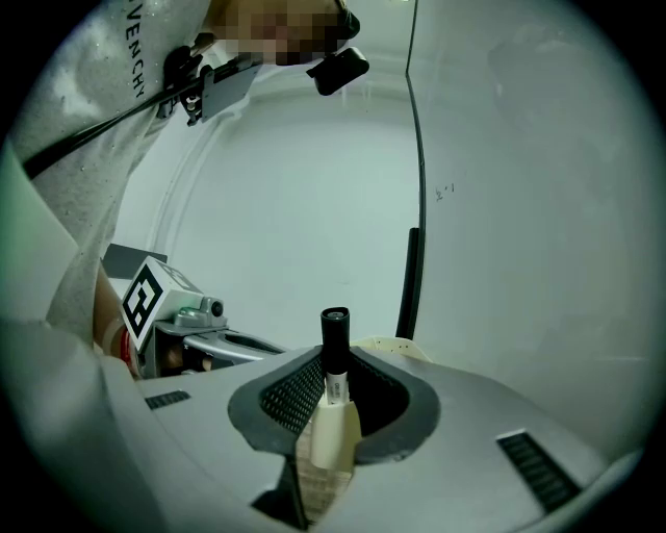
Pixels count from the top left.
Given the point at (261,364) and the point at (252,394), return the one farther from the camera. point at (261,364)
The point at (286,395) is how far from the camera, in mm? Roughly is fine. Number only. 63
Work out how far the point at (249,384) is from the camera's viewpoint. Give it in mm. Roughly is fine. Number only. 54
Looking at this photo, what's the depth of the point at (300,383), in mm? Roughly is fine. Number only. 73
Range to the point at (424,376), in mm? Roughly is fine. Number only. 60
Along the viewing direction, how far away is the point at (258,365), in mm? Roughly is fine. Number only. 69
